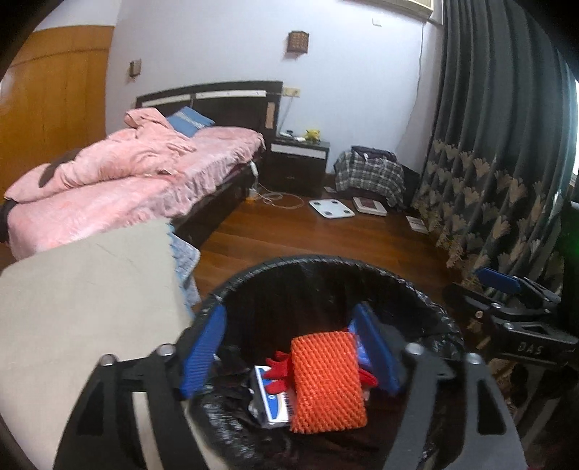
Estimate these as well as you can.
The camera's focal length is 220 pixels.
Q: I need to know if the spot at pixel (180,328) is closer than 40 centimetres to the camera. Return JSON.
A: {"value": true}
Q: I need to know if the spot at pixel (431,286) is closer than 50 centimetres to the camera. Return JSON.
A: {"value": false}
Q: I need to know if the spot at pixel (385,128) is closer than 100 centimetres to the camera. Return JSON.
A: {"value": false}
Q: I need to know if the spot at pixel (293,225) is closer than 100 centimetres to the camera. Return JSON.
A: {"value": false}
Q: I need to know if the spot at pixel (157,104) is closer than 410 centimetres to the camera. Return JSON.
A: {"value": true}
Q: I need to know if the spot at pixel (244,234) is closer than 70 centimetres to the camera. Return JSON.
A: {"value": false}
